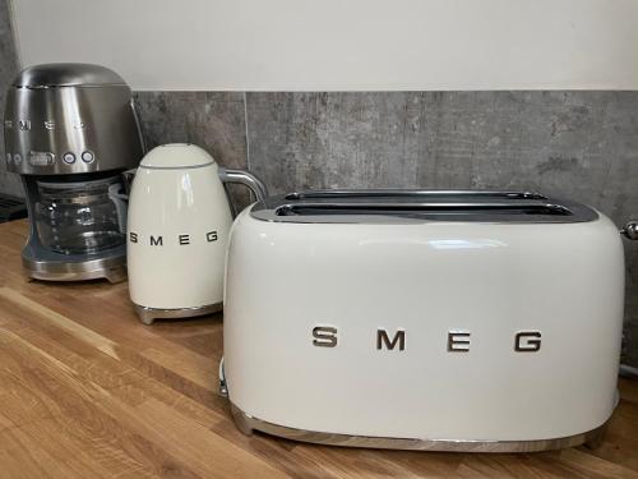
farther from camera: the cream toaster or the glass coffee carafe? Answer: Given the cream toaster and the glass coffee carafe, the farther one from the lens is the glass coffee carafe.
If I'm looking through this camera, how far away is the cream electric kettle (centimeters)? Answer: The cream electric kettle appears at a camera distance of 106.6 centimeters.
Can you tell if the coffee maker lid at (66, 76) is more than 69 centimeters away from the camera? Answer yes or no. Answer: yes
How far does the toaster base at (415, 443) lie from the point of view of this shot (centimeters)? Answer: The camera sees the toaster base at (415, 443) at a depth of 82.9 centimeters.
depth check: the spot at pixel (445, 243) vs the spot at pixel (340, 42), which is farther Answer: Depth comparison of the spot at pixel (445, 243) and the spot at pixel (340, 42): the farther is the spot at pixel (340, 42).
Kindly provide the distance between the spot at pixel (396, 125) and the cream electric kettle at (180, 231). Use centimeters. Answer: The distance of the spot at pixel (396, 125) from the cream electric kettle at (180, 231) is about 31.6 centimeters.
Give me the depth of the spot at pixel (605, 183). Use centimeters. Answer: Along the camera's viewing axis, the spot at pixel (605, 183) is 94.4 centimeters out.
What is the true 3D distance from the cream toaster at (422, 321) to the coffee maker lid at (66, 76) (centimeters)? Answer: Straight-line distance, the cream toaster at (422, 321) to the coffee maker lid at (66, 76): 67.6 centimeters.
